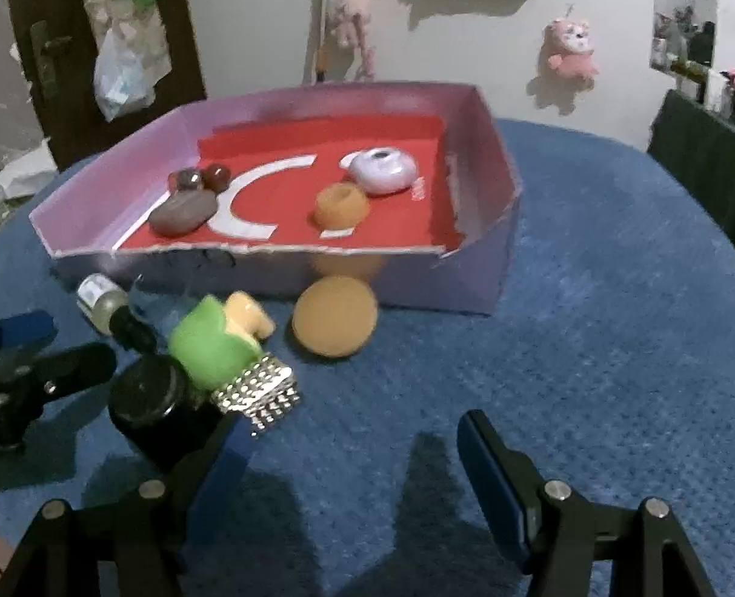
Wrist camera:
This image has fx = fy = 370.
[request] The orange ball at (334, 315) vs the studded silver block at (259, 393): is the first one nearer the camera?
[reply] No
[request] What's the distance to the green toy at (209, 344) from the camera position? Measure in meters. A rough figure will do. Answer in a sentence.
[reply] The distance between the camera and the green toy at (209, 344) comes out to 0.14 meters.
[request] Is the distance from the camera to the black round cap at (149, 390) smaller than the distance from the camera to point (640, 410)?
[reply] Yes
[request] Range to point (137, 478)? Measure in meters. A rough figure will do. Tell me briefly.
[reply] Point (137, 478) has a depth from the camera of 0.12 meters.
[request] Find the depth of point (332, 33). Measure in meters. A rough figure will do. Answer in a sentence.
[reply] The estimated depth of point (332, 33) from the camera is 1.05 meters.
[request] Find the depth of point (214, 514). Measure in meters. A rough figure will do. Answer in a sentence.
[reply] In this image, the depth of point (214, 514) is roughly 0.07 meters.
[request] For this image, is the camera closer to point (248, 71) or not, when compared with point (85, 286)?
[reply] No
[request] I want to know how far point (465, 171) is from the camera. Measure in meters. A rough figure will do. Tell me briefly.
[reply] Point (465, 171) is at a depth of 0.29 meters.
